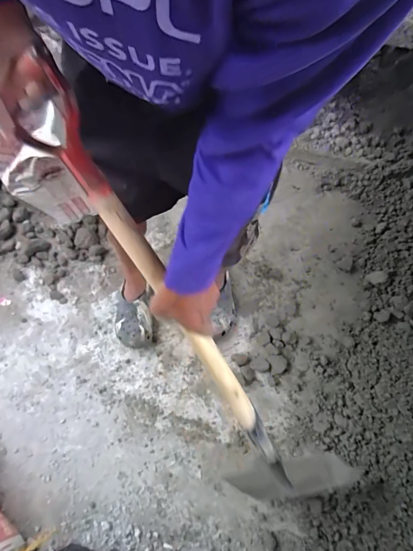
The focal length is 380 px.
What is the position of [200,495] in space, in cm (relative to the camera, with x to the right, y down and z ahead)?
(-1.5, 58.1, 100.4)

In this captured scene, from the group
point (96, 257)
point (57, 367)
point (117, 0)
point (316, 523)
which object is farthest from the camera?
point (96, 257)

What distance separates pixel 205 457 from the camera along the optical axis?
102.9cm

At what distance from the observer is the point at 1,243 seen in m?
1.342

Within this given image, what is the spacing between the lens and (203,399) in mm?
1089

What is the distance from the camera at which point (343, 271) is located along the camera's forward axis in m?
1.197

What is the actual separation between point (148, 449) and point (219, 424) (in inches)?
8.23

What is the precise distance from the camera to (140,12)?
205mm

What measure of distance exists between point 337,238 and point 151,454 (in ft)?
2.902

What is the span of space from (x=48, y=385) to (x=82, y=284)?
0.331m

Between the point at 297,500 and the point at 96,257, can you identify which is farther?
the point at 96,257

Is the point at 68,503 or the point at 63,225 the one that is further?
the point at 63,225

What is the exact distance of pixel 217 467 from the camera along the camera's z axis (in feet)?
3.334

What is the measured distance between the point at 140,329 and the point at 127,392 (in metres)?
0.187

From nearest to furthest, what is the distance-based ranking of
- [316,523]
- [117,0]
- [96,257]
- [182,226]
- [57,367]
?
[117,0], [182,226], [316,523], [57,367], [96,257]

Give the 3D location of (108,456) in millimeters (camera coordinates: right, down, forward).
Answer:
(-270, 501, 1055)

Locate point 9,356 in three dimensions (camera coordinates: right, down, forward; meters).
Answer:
(-0.609, 0.252, 1.189)

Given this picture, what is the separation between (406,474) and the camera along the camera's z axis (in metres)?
0.870

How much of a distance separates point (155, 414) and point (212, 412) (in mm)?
163

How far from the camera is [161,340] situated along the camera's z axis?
1.171m

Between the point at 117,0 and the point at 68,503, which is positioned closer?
the point at 117,0

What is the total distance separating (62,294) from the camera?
1.264 metres

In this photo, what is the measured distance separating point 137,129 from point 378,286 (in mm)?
885
